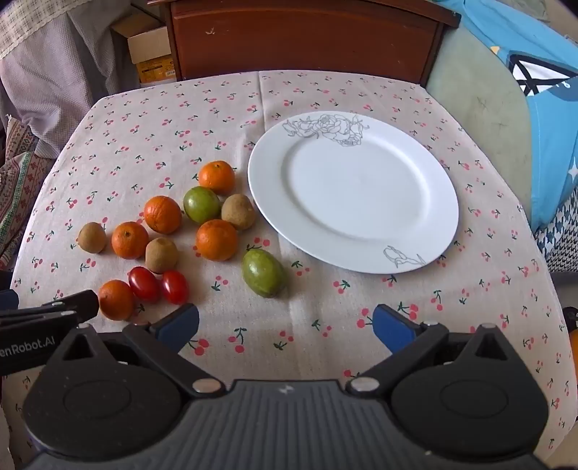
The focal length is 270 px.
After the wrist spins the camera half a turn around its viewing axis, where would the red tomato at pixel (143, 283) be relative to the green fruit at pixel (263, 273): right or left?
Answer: right
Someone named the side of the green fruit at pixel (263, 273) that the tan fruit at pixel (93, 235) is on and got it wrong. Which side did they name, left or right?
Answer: right
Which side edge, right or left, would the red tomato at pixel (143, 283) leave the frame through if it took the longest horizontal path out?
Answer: right
